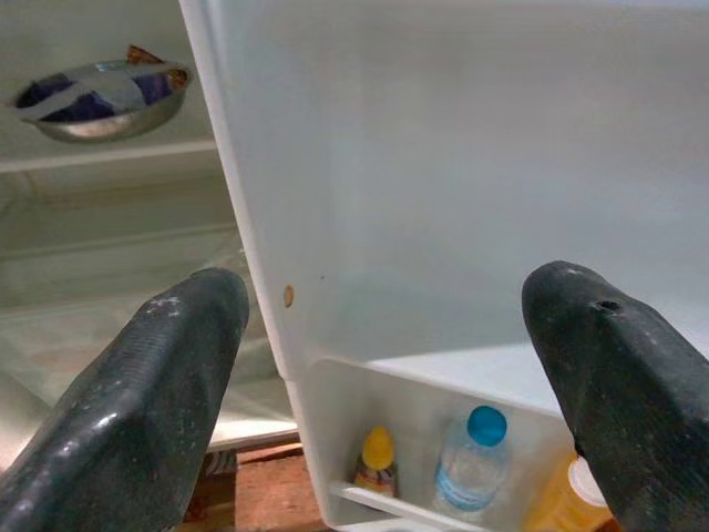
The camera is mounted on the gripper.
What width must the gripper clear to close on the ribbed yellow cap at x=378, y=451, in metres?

Probably around 0.029 metres.

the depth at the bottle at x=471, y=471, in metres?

0.448 metres from the camera.

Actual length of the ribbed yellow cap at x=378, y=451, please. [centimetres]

About 4.1 centimetres.

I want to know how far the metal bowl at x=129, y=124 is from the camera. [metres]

I'd estimate 0.409 metres.

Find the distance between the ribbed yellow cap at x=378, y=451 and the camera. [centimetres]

About 45.6 centimetres from the camera.

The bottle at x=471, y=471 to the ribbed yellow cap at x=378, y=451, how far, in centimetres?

I get 9.5 centimetres.

